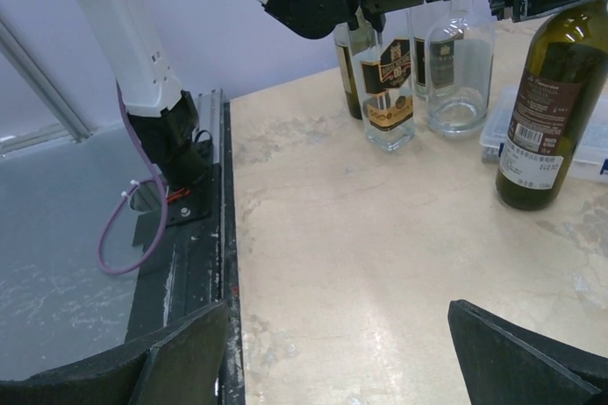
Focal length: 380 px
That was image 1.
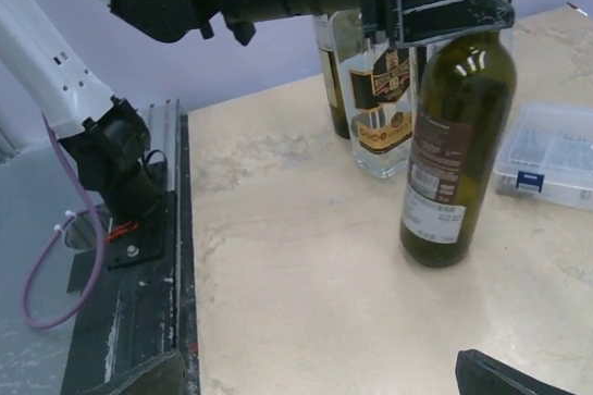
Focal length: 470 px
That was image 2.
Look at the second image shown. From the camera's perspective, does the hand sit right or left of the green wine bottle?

left

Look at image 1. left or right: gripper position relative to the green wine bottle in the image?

left

